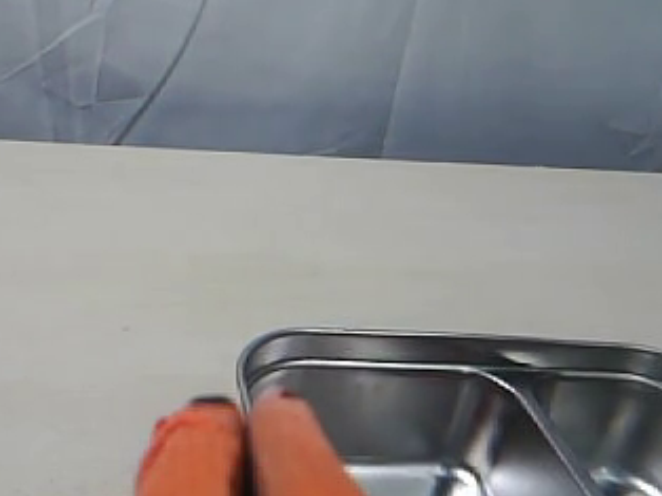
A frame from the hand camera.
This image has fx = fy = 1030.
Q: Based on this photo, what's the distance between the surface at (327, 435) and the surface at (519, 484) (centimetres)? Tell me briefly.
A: Taking depth into account, the surface at (327, 435) and the surface at (519, 484) are 7.9 centimetres apart.
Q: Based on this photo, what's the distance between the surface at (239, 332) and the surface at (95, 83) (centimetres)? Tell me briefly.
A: Taking depth into account, the surface at (239, 332) and the surface at (95, 83) are 32.2 centimetres apart.
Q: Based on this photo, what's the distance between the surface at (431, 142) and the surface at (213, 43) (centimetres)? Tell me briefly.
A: Taking depth into account, the surface at (431, 142) and the surface at (213, 43) are 21.1 centimetres apart.
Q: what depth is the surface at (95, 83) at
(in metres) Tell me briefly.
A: In this image, the depth of the surface at (95, 83) is roughly 0.770 metres.
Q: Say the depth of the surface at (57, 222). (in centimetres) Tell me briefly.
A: Along the camera's viewing axis, the surface at (57, 222) is 58.8 centimetres out.
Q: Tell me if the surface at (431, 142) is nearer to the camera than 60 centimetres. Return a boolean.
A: false
